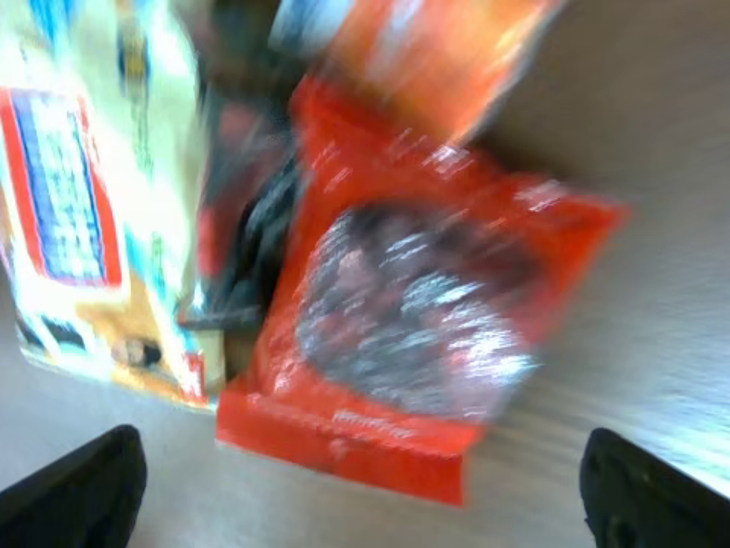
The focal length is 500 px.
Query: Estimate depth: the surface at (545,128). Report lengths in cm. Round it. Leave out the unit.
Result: 17
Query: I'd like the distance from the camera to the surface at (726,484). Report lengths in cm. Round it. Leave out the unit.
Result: 19
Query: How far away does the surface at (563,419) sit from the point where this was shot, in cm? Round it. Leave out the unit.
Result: 21
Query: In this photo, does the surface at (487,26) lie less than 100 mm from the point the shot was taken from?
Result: no
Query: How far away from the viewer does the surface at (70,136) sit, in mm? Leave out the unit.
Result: 202
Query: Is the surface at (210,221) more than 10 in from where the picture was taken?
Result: no
